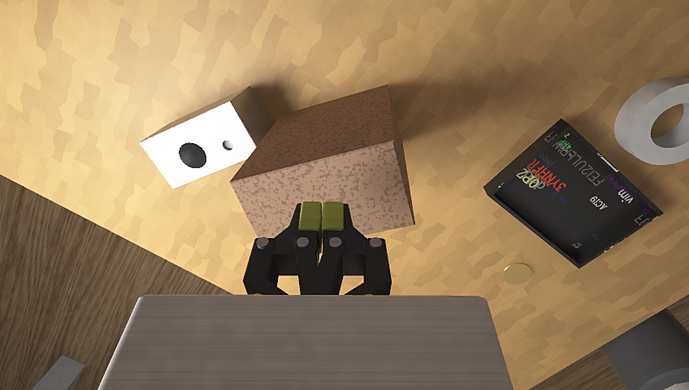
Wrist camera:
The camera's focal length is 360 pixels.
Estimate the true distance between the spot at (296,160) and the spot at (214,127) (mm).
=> 98 millimetres
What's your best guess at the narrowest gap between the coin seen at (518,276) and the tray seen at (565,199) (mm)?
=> 30 millimetres
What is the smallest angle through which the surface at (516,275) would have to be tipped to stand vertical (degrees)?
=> 90 deg
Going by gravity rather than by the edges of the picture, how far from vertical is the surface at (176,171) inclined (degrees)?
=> 90 deg
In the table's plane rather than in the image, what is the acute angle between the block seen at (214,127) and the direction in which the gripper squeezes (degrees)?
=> 24 deg
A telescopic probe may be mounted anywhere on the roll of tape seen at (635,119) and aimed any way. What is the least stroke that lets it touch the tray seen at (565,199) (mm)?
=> 14 millimetres
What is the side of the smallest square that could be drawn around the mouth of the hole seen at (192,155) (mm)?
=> 21 millimetres
